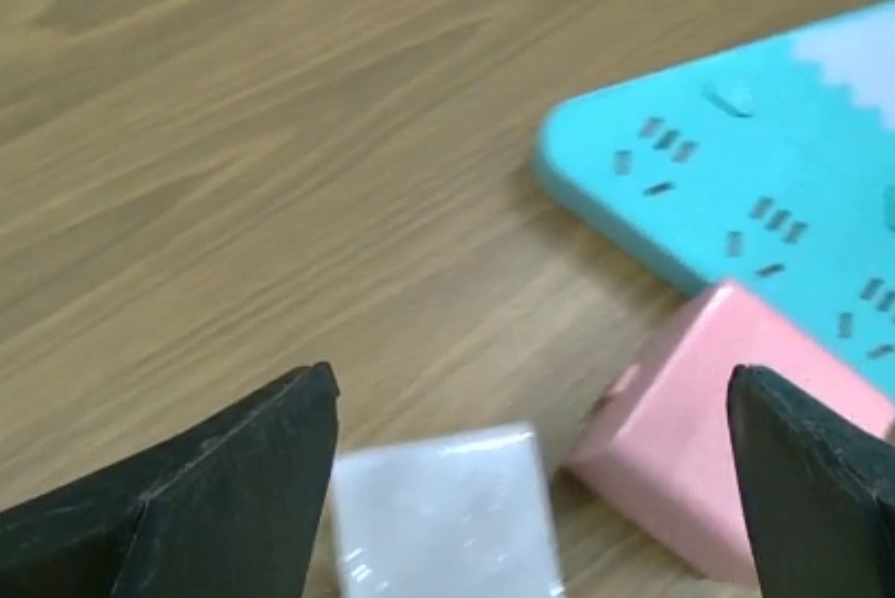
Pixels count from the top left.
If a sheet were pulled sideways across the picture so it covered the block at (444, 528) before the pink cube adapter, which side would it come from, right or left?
Left.
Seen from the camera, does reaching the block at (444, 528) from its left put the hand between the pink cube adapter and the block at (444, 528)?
No.
